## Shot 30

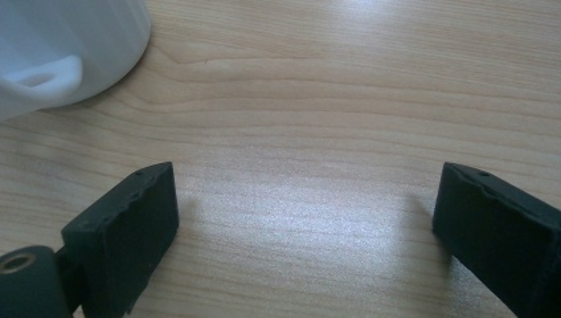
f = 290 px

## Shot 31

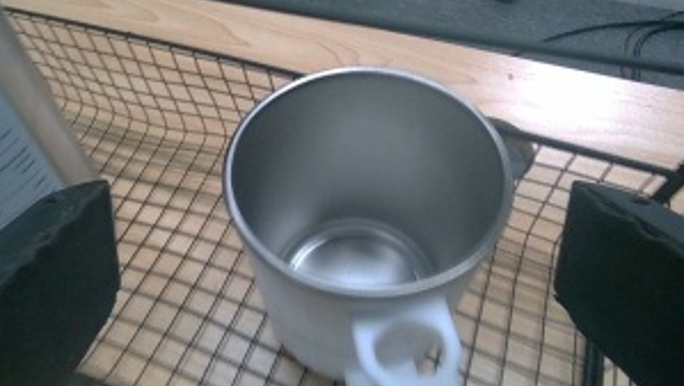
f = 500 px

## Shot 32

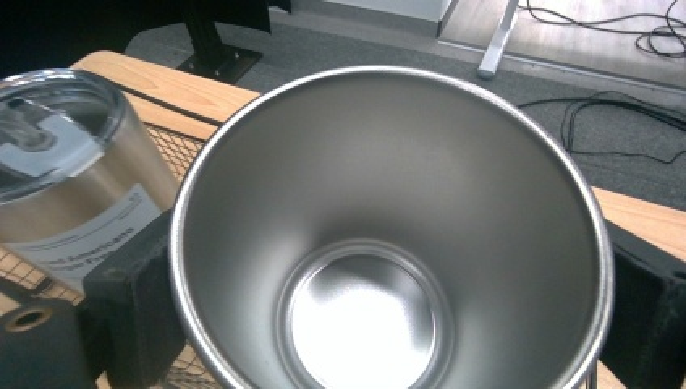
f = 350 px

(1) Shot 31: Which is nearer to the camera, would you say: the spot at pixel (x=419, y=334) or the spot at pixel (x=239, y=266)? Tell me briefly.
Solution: The spot at pixel (x=419, y=334), by the look of it.
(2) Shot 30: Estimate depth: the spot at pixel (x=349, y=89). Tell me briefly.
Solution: Roughly 12.8cm from the viewpoint.
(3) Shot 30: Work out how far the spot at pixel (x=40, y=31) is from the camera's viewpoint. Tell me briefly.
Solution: 9.3cm, roughly.
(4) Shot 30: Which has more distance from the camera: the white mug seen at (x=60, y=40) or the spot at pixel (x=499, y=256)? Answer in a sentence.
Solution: The white mug seen at (x=60, y=40) is further away.
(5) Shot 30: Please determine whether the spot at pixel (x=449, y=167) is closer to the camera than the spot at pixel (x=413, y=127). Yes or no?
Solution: yes
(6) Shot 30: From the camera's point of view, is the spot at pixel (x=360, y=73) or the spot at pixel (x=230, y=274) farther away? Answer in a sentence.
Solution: The more distant is the spot at pixel (x=360, y=73).
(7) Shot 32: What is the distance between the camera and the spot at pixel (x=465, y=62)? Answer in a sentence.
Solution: The spot at pixel (x=465, y=62) sits about 149.5cm away.
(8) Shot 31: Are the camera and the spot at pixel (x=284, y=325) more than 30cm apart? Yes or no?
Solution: no
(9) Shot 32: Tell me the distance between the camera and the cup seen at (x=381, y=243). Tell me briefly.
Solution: Approximately 11.4cm.
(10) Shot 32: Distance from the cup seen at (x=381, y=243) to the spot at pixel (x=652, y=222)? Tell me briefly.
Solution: Somewhere around 31.4cm.
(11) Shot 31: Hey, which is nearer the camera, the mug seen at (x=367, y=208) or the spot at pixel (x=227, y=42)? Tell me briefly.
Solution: Closer: the mug seen at (x=367, y=208)
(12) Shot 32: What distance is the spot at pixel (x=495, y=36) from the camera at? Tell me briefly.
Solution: About 150.7cm.
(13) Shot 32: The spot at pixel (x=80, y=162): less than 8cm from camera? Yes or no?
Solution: no
